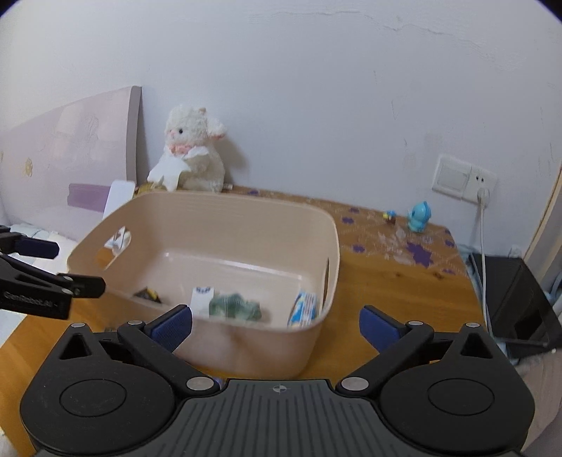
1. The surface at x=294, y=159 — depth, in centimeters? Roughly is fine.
Around 59 centimeters.
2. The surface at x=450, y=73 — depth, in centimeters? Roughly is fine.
Around 38 centimeters.
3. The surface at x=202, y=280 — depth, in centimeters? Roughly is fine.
Around 38 centimeters.
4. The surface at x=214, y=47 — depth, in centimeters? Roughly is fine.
Around 48 centimeters.
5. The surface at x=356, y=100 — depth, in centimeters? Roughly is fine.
Around 48 centimeters.
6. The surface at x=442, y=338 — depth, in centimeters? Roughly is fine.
Around 8 centimeters.
